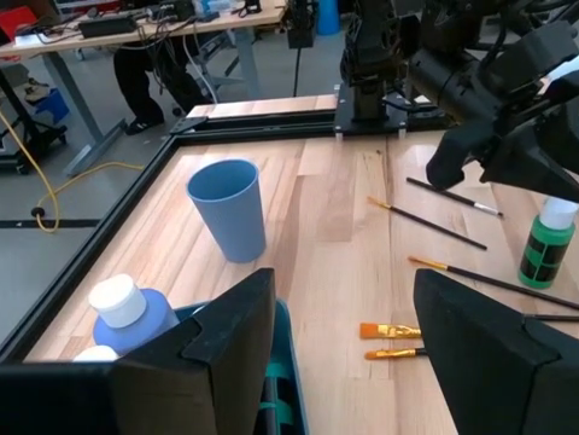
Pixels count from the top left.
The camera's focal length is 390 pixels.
If the white cap @ (117, 300) and the blue cup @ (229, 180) were towed in a line straight toward the camera, would the white cap @ (117, 300) be in front?
(A) yes (B) no
A
From the camera's view, is it untrue that the white cap @ (117, 300) is not to the left of the blue cup?
(A) yes (B) no
A
Would a coin placed midway between the white cap @ (117, 300) and the blue cup be on the right of the blue cup in the photo?
(A) yes (B) no
B
Viewed upside down, would the blue cup look lower in the photo than the blue paint bottle @ (135, 318)?
(A) yes (B) no
A
By the rule that equal-sized things look smaller with distance, which of two equal-sized objects at these positions would seem largest, the blue cup or the white cap @ (117, 300)?
(A) the blue cup (B) the white cap
B
